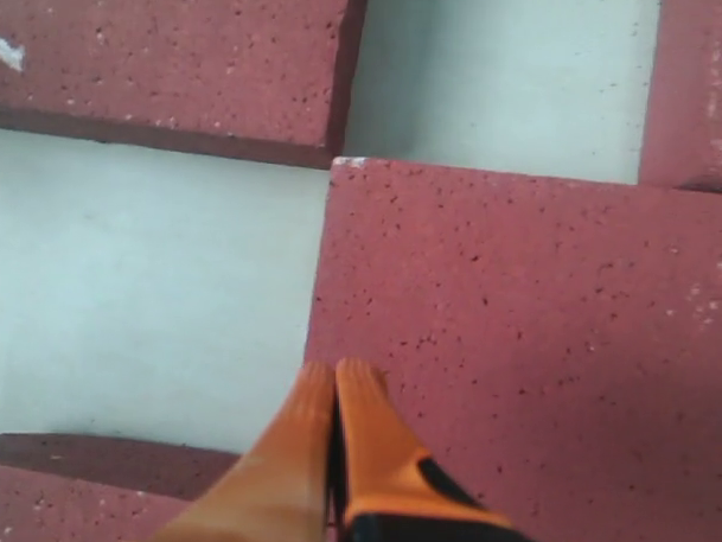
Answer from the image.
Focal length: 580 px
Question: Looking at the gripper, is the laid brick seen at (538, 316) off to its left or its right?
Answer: Right.

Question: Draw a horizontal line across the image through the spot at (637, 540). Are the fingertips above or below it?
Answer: Above.

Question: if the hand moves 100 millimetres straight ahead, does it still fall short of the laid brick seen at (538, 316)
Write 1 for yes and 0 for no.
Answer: 0

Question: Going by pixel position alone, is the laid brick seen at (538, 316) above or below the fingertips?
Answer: Above.

